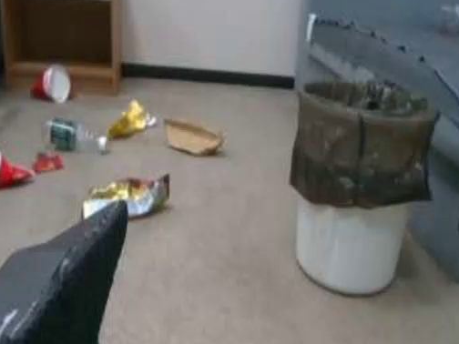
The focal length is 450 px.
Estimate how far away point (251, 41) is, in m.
2.02
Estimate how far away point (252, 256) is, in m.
0.88
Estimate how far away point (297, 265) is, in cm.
87.0
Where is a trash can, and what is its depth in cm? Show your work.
Position in the image: (364, 135)
Endpoints: (290, 181), (429, 194)
Size in pixels = sqrt((429 - 290)**2 + (194 - 181)**2) = 140 px
Physical size ~ 23.9 cm
Depth = focal length * physical size / size in pixels = 450 * 23.9 / 140 = 76.8 cm
